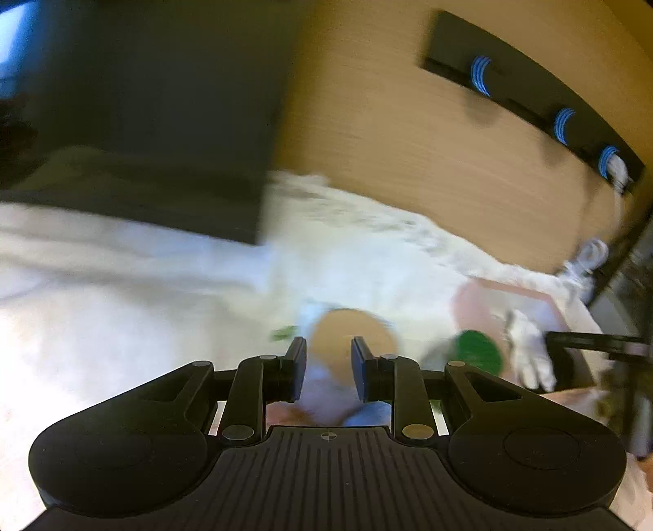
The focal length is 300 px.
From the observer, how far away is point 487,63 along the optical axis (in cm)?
27.1

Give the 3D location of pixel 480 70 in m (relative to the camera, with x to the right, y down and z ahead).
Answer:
(0.180, -0.246, 0.276)

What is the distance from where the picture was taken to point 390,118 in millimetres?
348

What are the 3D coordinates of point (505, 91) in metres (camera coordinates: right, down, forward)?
(0.221, -0.233, 0.290)

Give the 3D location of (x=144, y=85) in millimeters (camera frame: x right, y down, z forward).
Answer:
(-170, -172, 200)

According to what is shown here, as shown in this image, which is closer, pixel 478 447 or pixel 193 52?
pixel 478 447

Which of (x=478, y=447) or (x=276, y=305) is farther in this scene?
(x=276, y=305)

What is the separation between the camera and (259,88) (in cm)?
22.0

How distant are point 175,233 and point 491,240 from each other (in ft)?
1.550

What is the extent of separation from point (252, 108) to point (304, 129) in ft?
0.441

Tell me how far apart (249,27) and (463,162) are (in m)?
0.324

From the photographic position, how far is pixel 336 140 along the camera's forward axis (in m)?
0.364

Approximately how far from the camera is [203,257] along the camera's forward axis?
13.08 inches

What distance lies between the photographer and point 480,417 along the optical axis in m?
0.061

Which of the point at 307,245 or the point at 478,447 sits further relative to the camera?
the point at 307,245

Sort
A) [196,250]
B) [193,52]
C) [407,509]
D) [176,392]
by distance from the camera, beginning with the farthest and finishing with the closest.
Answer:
1. [196,250]
2. [193,52]
3. [176,392]
4. [407,509]

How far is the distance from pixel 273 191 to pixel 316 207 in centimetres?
5.6

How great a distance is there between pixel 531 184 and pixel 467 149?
0.137m

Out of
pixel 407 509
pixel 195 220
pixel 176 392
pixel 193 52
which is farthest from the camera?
pixel 195 220

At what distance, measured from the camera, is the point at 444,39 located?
265mm

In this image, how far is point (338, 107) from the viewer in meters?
0.338

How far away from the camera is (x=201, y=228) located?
0.944 ft
